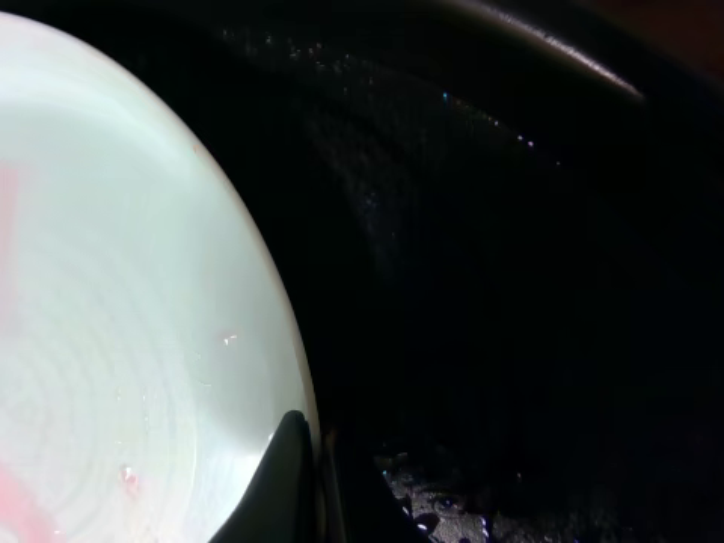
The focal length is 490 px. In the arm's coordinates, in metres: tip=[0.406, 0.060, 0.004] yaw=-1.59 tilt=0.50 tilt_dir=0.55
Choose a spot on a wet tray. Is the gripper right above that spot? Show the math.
Wet tray: pixel (549, 272)
Going straight down, the gripper lands at: (319, 427)
Gap right in the picture ≈ 0.045 m
Gap up in the picture ≈ 0.035 m
Picture right, in the arm's axes = (cos(yaw), sin(yaw)) = (cos(-1.59), sin(-1.59)) = (-0.019, -1.000)
Picture up, in the arm's axes = (-sin(yaw), cos(yaw)) = (1.000, -0.019)
Move = gap right × picture right + gap up × picture up = 0.045 × (-0.019, -1.000) + 0.035 × (1.000, -0.019) = (0.034, -0.046) m
Goal = tip + move = (0.406, 0.060) + (0.034, -0.046) = (0.440, 0.014) m
Length of the move = √(0.034² + (-0.046)²) = 0.057 m
Lined up (within 0.02 m)? 0.057 ≥ 0.02, so no
